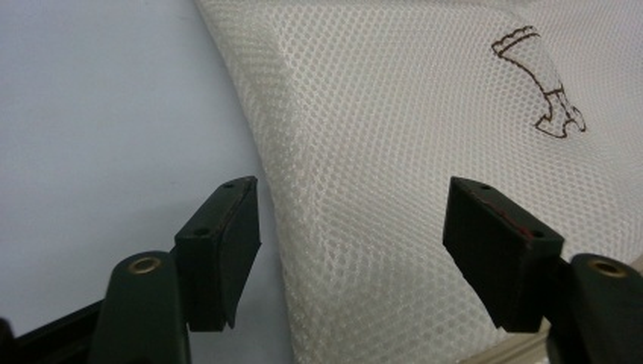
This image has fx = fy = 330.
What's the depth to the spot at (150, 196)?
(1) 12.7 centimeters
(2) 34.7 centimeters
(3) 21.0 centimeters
(1)
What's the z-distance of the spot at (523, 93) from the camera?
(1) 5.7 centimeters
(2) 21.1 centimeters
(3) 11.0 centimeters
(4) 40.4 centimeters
(2)
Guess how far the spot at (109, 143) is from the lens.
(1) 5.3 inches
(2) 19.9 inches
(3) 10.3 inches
(1)
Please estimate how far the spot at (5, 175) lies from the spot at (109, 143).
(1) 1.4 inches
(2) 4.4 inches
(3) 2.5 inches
(1)
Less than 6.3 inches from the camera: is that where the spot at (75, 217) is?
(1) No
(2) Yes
(2)
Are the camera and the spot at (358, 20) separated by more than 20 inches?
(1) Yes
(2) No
(2)
